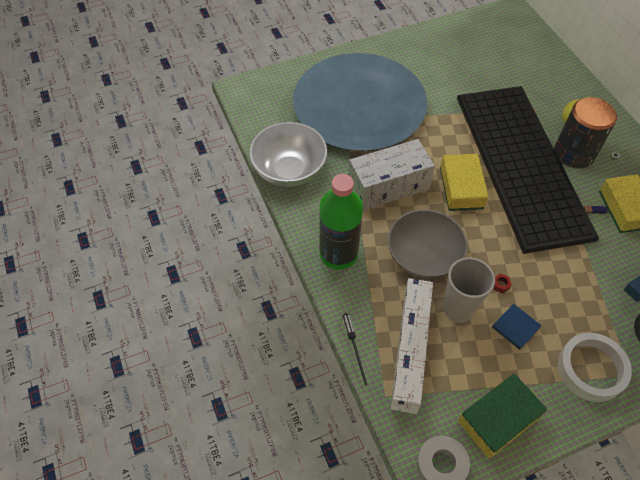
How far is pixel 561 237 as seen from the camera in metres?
1.064

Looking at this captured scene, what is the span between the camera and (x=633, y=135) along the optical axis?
120.9 cm

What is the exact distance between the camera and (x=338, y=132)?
119.9cm

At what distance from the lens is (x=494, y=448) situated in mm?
861

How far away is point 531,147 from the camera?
1.168 meters

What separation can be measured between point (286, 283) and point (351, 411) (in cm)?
41.0

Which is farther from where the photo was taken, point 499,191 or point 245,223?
point 245,223

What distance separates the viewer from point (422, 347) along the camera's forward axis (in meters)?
0.929

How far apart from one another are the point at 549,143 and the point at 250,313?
0.948 meters

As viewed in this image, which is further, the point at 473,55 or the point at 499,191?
the point at 473,55

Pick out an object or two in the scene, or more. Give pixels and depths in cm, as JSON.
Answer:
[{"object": "bottle", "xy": [340, 224], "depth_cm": 94.0}, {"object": "screwdriver", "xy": [351, 337], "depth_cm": 97.4}]

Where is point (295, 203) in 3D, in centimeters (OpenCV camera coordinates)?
(-4.2, -6.3, 112.1)

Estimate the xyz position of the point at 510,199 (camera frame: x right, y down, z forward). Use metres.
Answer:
(0.324, -0.069, 1.105)

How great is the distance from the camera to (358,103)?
1.243 meters

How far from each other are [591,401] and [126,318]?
125.8 centimetres

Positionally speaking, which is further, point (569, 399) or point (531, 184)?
point (531, 184)

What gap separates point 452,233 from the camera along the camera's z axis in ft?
3.494

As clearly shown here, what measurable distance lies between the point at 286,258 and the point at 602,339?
1.072 metres
